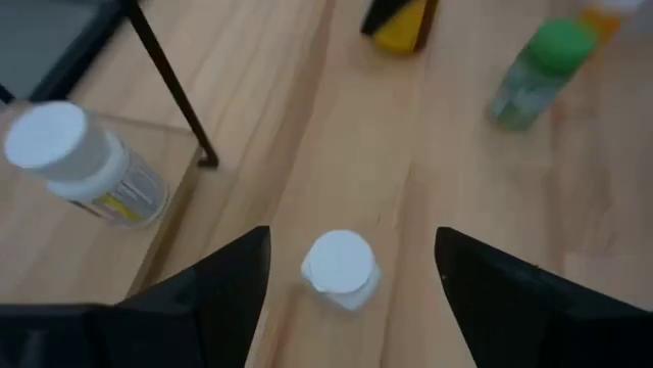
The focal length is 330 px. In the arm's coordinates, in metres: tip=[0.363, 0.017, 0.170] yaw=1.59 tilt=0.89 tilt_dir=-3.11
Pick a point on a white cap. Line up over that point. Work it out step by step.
White cap: at (55, 144)
Where the gripper would land: (346, 327)
Error right in the image: about -0.157 m
Error up in the image: about 0.070 m
Image right, in the arm's axes = (cos(yaw), sin(yaw)) = (cos(1.59), sin(1.59)) = (-0.019, 1.000)
Image up, in the arm's axes = (-sin(yaw), cos(yaw)) = (-1.000, -0.019)
Move = error right * image right + error up * image up = -0.157 * (-0.019, 1.000) + 0.070 * (-1.000, -0.019) = (-0.067, -0.158) m
Goal = tip + move = (0.363, 0.017) + (-0.067, -0.158) = (0.296, -0.141) m
Distance to move = sqrt((-0.067)^2 + (-0.158)^2) = 0.172 m
Lined up already (within 0.02 m)? 0.172 >= 0.02, so no
